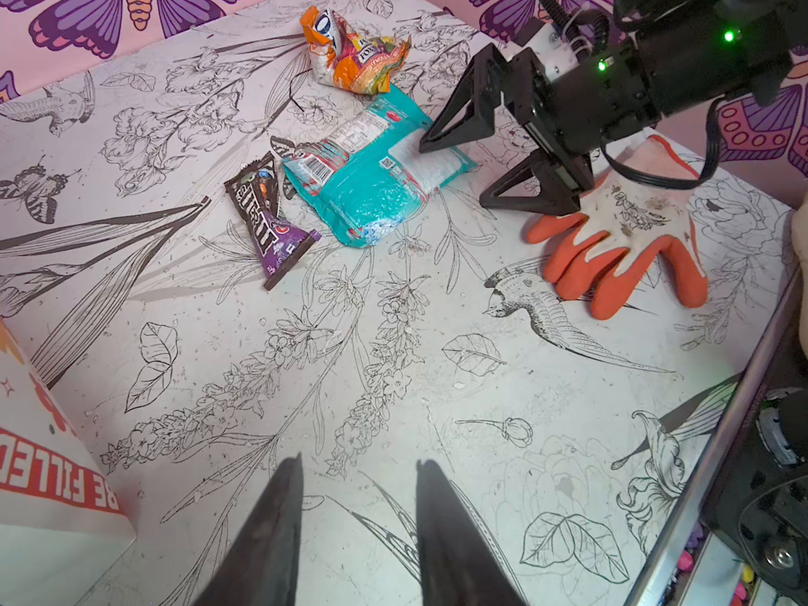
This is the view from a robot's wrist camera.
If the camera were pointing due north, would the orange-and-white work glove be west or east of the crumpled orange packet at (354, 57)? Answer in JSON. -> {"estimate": "east"}
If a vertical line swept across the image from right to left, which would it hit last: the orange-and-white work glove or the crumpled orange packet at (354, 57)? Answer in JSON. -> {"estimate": "the crumpled orange packet"}
